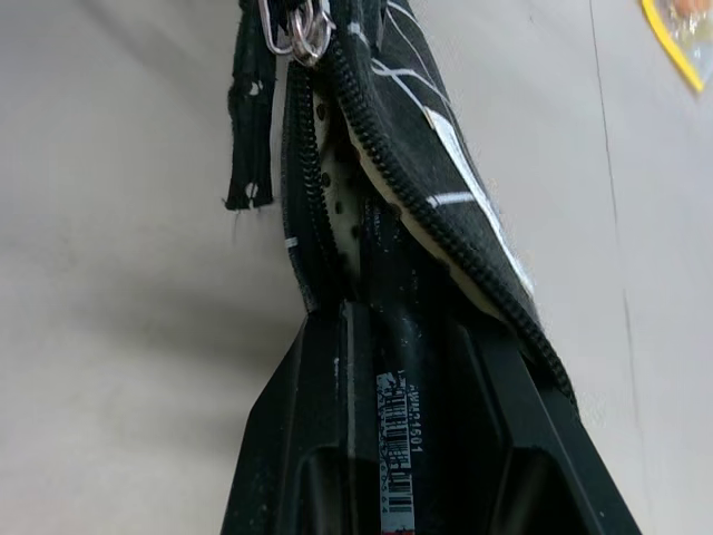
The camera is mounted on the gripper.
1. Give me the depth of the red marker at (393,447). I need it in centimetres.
6.8 centimetres
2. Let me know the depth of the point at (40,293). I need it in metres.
0.132 metres
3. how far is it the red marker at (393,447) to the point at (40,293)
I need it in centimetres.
12.1 centimetres
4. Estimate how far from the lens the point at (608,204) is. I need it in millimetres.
300 millimetres
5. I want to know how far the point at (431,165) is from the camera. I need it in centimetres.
8.1 centimetres
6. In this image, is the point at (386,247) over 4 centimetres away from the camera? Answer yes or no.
yes
